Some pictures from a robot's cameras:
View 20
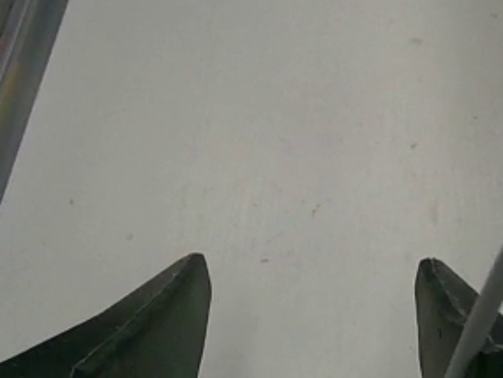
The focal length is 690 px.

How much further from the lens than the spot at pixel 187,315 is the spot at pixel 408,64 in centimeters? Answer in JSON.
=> {"estimate_cm": 22.2}
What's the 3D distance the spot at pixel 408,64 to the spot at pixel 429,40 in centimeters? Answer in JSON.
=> {"estimate_cm": 2.0}
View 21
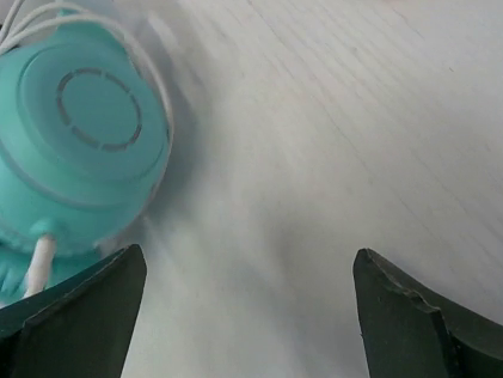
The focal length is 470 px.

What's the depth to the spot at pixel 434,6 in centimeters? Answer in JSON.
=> {"estimate_cm": 18.2}
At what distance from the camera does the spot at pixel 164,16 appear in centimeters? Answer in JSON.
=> {"estimate_cm": 26.3}
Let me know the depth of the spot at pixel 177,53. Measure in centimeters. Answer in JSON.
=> {"estimate_cm": 25.3}
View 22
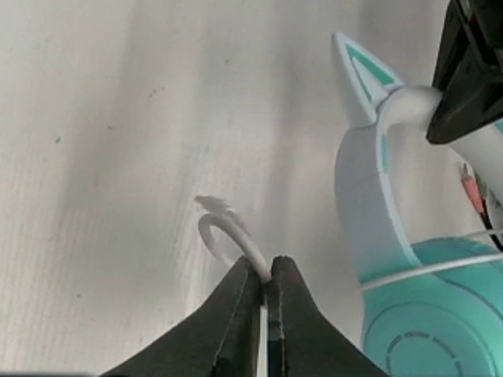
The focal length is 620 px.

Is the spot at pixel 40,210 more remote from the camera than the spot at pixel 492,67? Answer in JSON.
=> {"estimate": true}
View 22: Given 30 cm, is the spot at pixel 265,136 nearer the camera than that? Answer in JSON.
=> {"estimate": false}
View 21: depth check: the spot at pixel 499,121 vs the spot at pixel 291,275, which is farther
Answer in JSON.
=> {"estimate": "spot at pixel 291,275"}
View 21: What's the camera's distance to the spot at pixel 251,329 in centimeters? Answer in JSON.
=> {"estimate_cm": 20.1}
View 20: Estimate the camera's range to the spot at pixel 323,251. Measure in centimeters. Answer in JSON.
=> {"estimate_cm": 30.6}
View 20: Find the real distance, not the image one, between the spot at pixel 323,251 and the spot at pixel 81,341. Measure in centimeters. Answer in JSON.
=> {"estimate_cm": 21.3}
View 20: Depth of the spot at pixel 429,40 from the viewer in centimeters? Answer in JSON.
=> {"estimate_cm": 35.8}
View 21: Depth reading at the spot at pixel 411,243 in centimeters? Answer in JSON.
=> {"estimate_cm": 17.2}
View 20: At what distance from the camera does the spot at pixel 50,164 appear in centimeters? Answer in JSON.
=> {"estimate_cm": 36.3}
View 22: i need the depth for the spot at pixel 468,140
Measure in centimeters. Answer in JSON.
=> {"estimate_cm": 35.9}
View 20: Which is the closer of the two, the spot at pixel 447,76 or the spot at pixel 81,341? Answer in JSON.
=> {"estimate": "spot at pixel 81,341"}
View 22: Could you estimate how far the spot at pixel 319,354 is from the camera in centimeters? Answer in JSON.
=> {"estimate_cm": 8.8}
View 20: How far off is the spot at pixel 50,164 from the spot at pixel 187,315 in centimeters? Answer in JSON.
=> {"estimate_cm": 25.1}
